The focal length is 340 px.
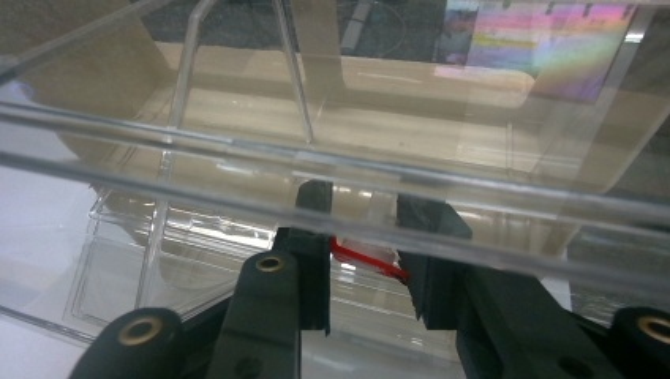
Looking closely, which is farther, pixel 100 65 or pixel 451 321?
pixel 100 65

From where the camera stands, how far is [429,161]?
214 millimetres

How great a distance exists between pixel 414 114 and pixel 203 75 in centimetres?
15.6

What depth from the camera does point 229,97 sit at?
9.93 inches

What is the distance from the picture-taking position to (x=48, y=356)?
0.934 feet

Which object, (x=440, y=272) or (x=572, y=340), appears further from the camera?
(x=440, y=272)

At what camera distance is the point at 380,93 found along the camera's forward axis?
0.745ft

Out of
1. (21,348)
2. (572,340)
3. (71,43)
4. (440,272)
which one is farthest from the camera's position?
(21,348)

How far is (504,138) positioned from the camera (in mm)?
214

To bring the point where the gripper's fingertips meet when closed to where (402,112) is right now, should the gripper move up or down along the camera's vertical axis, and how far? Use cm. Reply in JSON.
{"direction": "up", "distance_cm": 5.7}

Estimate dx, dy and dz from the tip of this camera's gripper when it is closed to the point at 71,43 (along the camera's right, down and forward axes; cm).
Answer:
(-16.1, -9.1, 8.5)

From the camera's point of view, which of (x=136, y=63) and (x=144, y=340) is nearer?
(x=144, y=340)

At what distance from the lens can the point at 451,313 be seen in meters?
0.075

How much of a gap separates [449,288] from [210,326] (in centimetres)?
4.9

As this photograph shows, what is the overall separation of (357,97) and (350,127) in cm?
2.2

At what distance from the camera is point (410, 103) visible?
0.225 m

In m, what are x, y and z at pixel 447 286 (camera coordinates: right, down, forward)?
(0.024, 0.021, 0.074)

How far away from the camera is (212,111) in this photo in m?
0.248

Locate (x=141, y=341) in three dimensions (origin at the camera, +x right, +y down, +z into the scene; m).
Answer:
(-0.030, 0.023, 0.052)

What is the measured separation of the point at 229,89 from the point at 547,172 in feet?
0.732

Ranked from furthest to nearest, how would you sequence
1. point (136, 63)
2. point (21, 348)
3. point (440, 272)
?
1. point (21, 348)
2. point (136, 63)
3. point (440, 272)

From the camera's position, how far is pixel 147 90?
245mm

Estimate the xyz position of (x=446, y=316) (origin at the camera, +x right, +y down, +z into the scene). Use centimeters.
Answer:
(2.5, 2.8, 7.6)

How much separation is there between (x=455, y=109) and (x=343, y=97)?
0.243 ft

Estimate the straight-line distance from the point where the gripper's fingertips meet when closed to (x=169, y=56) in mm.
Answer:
213

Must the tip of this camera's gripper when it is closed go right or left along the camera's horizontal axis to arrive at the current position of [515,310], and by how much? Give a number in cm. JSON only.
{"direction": "right", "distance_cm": 2.0}

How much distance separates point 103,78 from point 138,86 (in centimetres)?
2.3
